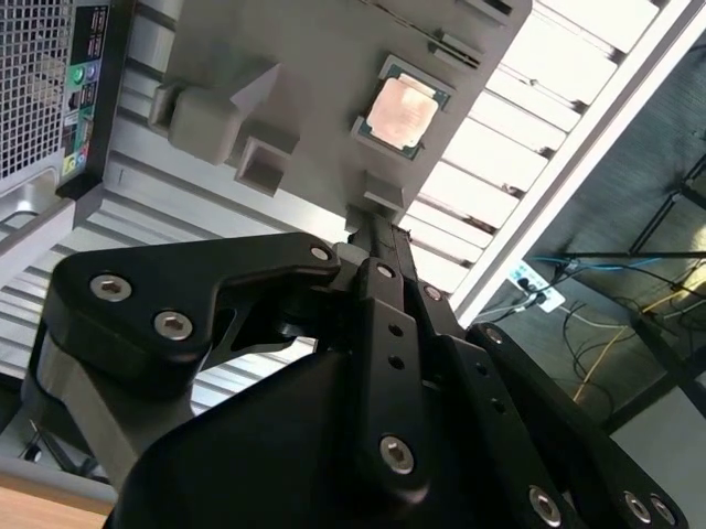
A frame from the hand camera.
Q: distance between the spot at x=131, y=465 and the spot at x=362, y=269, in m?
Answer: They're about 0.075 m apart.
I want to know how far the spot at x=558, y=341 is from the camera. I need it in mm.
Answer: Its depth is about 1532 mm.
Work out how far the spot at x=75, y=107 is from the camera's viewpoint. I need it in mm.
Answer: It's 304 mm away.
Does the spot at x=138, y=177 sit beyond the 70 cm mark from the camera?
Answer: No
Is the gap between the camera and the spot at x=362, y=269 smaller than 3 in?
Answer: No
